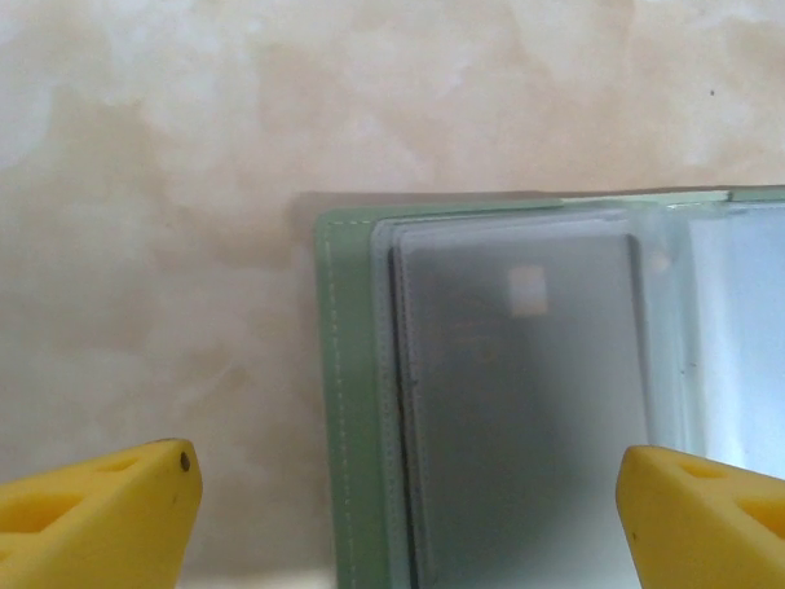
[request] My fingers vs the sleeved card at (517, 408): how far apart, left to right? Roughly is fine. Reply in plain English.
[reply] That's 1 inch right.
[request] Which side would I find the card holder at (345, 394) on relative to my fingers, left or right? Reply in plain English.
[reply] Left!
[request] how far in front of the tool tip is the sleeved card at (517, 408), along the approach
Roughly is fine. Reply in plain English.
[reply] 1 inch in the pointing direction.
